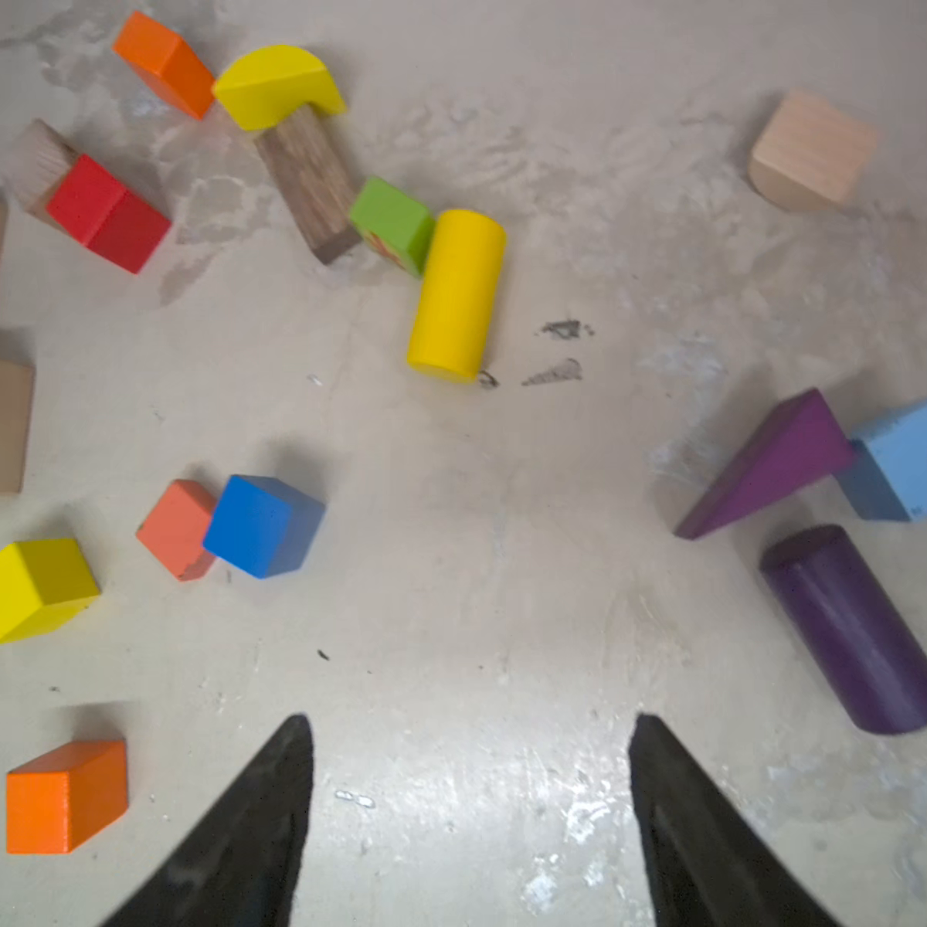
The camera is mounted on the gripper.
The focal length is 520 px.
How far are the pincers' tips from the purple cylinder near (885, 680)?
156 millimetres
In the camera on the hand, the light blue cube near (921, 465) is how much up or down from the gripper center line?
up by 10 millimetres
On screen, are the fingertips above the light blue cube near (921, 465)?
no
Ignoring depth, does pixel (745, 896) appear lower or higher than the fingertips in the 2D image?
lower
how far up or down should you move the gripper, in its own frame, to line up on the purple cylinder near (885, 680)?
down by 49 millimetres
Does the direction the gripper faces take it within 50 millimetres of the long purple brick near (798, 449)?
no
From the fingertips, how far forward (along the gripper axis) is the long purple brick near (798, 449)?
97 millimetres
